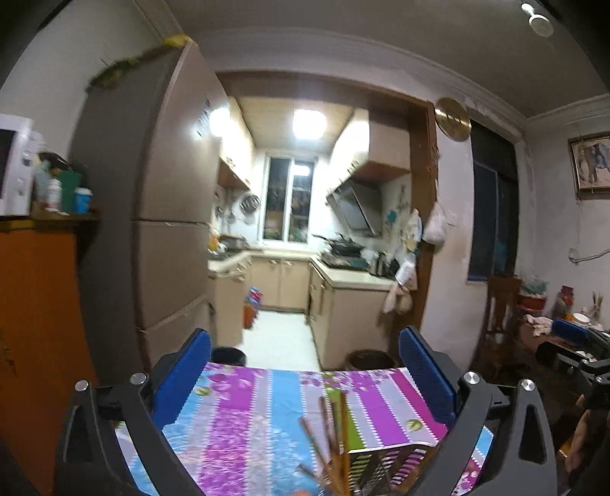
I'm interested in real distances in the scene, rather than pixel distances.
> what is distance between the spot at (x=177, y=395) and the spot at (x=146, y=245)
Approximately 69.9 cm.
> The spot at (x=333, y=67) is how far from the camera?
Close to 115.6 cm.
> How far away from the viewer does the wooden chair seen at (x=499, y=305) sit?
I'd say 139.0 cm.
